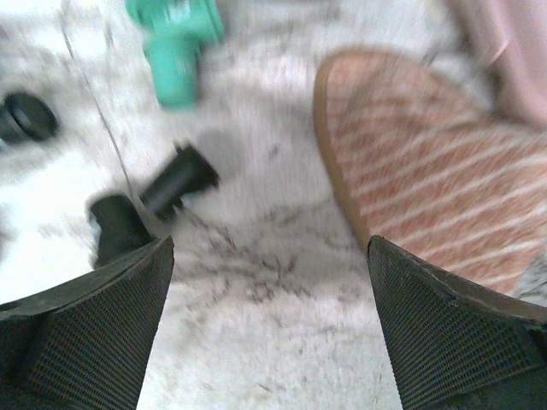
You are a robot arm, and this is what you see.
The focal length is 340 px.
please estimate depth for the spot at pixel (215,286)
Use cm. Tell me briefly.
In camera coordinates, the spot at pixel (215,286) has a depth of 20.4 cm.
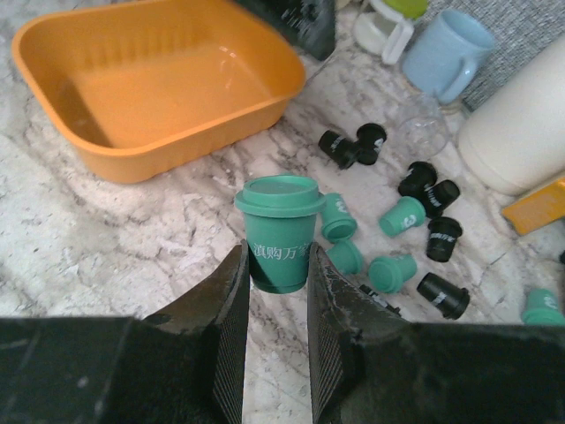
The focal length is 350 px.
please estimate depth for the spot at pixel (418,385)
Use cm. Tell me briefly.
In camera coordinates, the spot at pixel (418,385) has a depth of 3.3 cm.
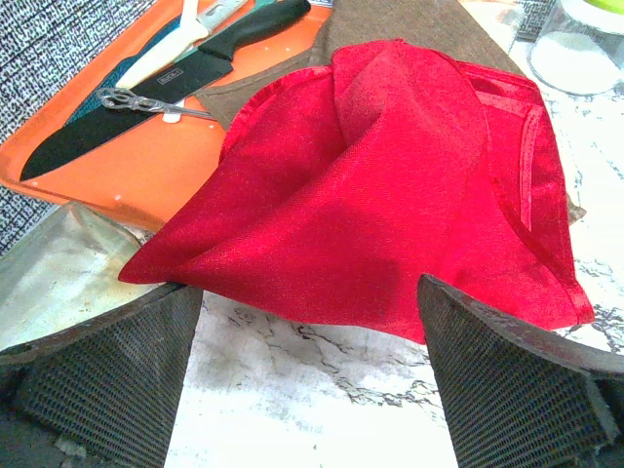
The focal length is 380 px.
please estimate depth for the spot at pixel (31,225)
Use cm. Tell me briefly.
In camera coordinates, the spot at pixel (31,225) has a depth of 31.6 cm.
